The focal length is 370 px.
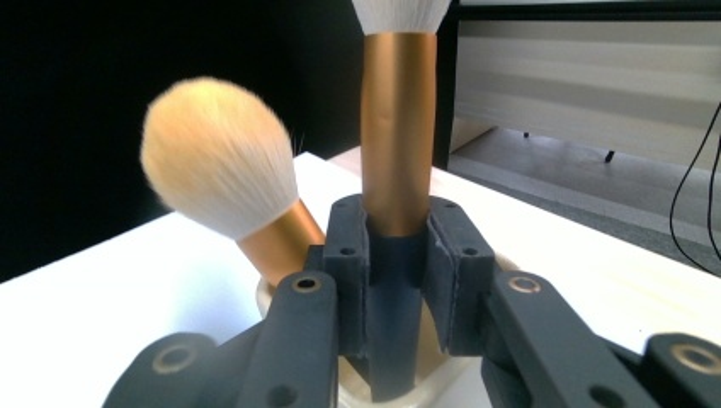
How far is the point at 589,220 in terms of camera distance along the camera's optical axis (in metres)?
1.283

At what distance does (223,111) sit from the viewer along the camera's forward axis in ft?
0.361

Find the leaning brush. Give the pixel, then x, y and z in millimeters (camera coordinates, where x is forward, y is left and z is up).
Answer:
(221, 170), at (107, 40, 9)

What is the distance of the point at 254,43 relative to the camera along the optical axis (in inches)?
26.16

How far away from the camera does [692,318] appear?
0.238m

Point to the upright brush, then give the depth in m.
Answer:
(395, 128), 0.069 m

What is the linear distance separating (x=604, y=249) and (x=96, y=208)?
665 mm

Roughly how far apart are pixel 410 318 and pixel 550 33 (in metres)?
1.366

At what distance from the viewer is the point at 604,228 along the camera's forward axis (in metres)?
1.241

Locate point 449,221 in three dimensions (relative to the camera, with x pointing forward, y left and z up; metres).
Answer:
(0.087, -0.021, -0.004)

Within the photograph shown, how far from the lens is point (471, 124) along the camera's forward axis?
1.872 m

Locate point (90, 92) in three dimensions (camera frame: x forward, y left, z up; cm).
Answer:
(52.1, 38.2, 15.7)

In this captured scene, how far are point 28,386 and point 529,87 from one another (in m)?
1.459

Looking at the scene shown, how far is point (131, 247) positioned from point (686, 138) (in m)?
1.344

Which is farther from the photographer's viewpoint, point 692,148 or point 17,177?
point 692,148

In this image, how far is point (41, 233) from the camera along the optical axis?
20.76 inches

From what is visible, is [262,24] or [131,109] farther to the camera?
[262,24]

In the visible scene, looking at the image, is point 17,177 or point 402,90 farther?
point 17,177

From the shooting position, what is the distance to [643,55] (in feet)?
3.341
